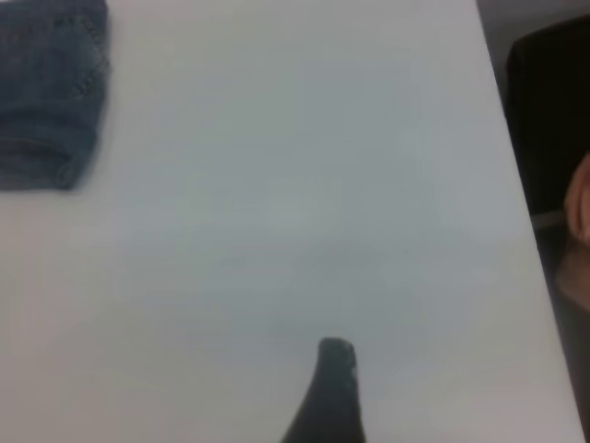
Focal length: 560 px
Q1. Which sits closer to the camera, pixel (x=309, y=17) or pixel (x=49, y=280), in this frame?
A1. Pixel (x=49, y=280) is in front.

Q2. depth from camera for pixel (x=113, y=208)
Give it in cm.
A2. That's 48.5cm.

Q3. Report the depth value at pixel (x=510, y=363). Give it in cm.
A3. Maybe 40.1cm.

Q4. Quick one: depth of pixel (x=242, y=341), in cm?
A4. Somewhere near 41.6cm.

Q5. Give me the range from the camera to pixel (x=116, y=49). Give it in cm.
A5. It's 59.4cm away.

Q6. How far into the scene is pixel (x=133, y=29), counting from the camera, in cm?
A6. Maybe 61.1cm.

